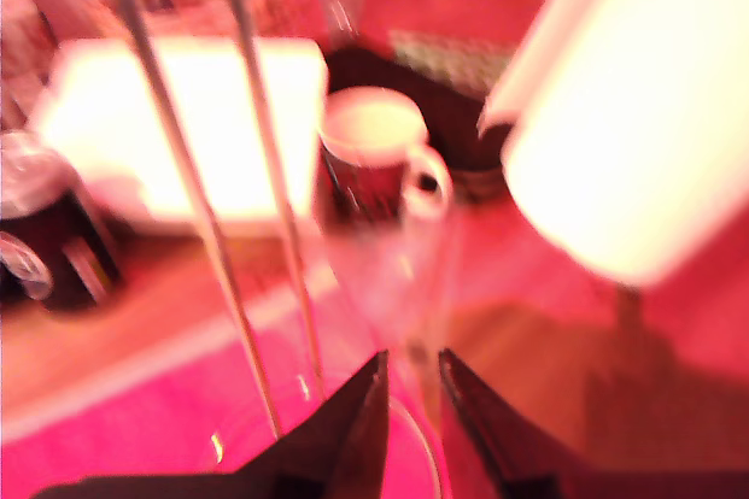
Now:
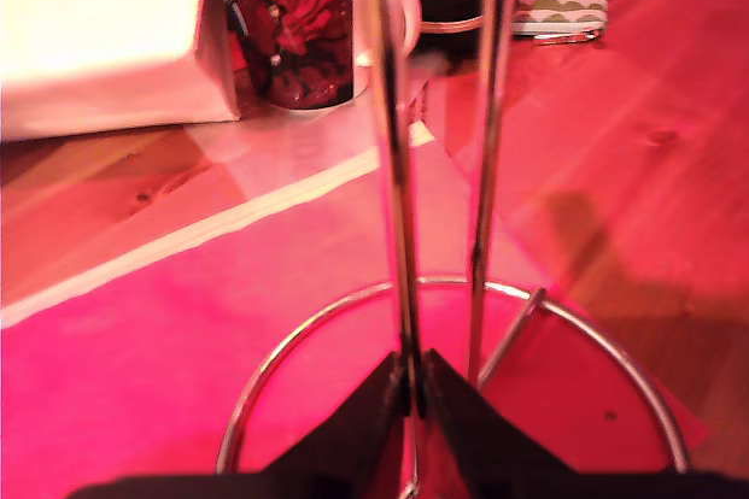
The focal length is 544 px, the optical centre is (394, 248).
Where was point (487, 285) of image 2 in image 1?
hidden
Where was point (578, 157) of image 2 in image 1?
[544, 300]
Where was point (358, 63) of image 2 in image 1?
[409, 209]
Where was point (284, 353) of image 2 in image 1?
hidden
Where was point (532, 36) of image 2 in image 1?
hidden
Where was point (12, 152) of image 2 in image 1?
[178, 245]
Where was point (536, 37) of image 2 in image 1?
hidden
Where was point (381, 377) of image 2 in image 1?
on the gripper
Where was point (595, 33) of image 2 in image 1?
hidden
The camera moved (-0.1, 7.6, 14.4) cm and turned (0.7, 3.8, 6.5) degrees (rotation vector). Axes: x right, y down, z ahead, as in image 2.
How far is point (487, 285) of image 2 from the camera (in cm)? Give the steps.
In image 1: hidden, so can't triangulate
Depth ≈ 20.8 cm
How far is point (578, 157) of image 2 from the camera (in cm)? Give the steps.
In image 1: (544, 300)
Lens distortion: small
With the camera's turn undone = (544, 300) rotated by (-0.7, -3.8, -6.5) degrees = (511, 291)
Shift in y = 291 − 157 = 134 px
Pixels from centre = 291 − 248 = 43 px
Depth = (focal length × move down − pixels from centre × move ahead) / shift = (544 × 7.6 − 43 × 14.4) / 134 = (4134.4 − 619.2) / 134 = 3515.2 / 134 = 26.2 cm
